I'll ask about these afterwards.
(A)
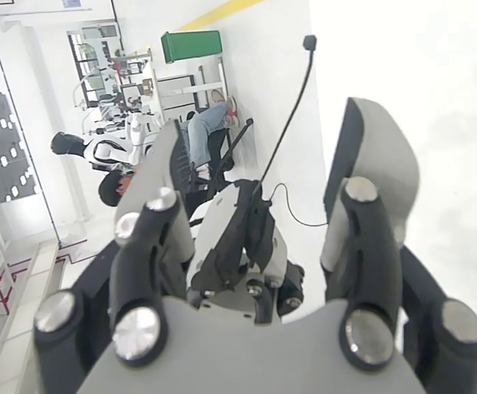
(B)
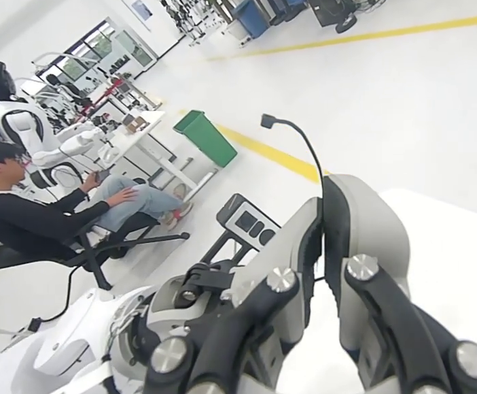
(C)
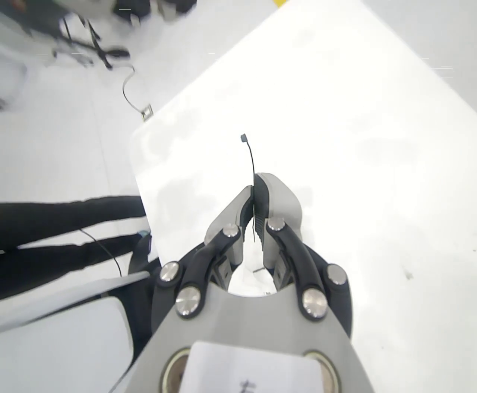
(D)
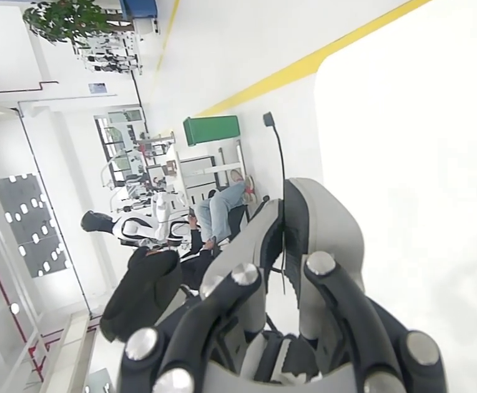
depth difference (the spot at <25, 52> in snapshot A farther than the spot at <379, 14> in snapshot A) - 499.1 centimetres
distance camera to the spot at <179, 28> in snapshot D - 378.1 centimetres
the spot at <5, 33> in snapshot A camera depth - 509.7 centimetres
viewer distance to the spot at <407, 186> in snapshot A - 9.2 centimetres
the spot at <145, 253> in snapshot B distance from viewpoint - 266.6 centimetres
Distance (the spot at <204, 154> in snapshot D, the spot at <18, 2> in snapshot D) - 348.1 centimetres
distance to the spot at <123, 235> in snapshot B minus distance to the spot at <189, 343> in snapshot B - 227.2 centimetres
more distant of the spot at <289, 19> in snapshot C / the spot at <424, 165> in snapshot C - the spot at <289, 19> in snapshot C
